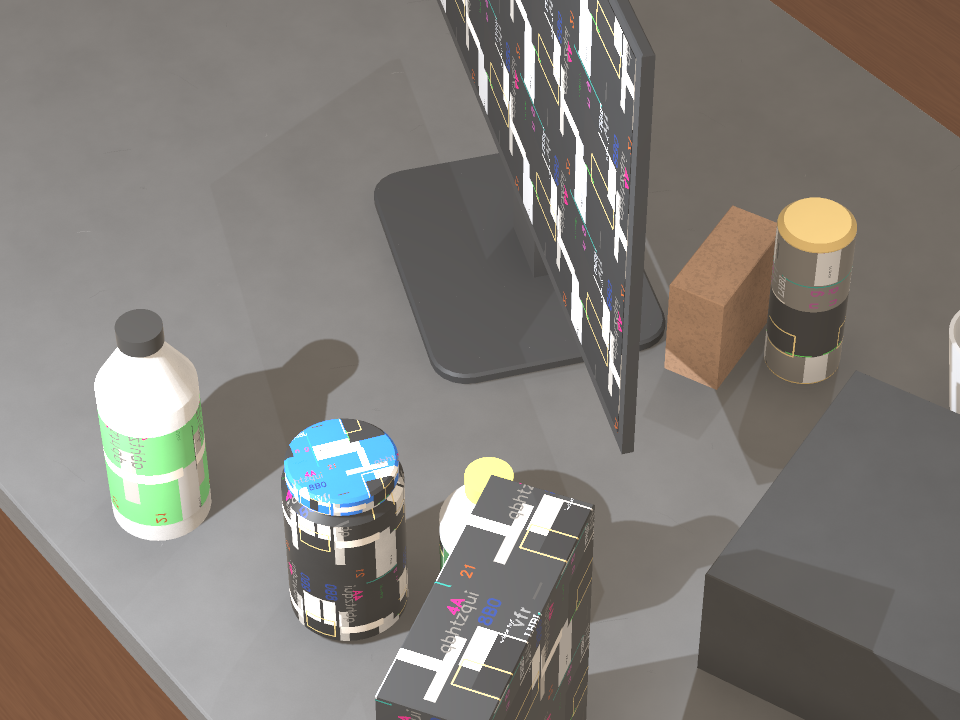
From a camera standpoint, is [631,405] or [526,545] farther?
[631,405]

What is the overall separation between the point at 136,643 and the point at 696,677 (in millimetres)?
357

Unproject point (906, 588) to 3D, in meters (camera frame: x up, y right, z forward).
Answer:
(-0.138, 0.257, 1.654)

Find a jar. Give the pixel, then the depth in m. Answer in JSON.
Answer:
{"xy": [345, 529], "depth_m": 1.660}

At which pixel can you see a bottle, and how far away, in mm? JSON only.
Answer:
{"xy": [152, 432], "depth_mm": 1729}

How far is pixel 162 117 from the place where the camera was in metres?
2.10

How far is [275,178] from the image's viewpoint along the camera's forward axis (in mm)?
2050

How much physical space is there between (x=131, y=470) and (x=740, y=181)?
54.7 cm

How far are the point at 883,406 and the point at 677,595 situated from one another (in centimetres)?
18.0

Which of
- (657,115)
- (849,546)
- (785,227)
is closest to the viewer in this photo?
(849,546)

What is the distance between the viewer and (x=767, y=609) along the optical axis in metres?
1.65

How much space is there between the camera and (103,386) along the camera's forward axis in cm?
172.9

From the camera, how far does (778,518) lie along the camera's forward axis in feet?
5.55

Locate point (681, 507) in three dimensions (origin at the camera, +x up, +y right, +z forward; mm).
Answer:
(-98, 134, 1823)

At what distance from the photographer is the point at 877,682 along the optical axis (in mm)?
1637

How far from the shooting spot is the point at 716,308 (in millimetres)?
1843

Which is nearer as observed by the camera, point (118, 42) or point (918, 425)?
point (918, 425)

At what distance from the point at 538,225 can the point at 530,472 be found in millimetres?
168

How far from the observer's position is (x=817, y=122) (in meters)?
2.09
